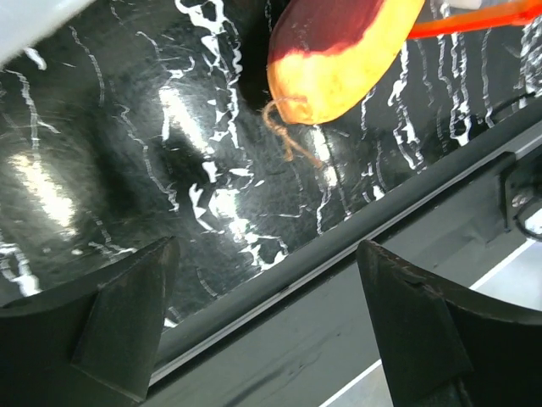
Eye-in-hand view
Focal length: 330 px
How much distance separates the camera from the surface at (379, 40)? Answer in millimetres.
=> Close to 195 millimetres.
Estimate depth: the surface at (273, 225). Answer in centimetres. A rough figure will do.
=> The surface at (273, 225) sits about 24 centimetres away.
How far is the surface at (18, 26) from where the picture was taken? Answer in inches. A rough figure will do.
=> That's 6 inches.
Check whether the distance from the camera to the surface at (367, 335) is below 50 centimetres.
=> yes
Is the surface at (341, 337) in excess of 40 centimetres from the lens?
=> no
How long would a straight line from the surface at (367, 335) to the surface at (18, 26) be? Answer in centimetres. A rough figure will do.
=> ~33 centimetres
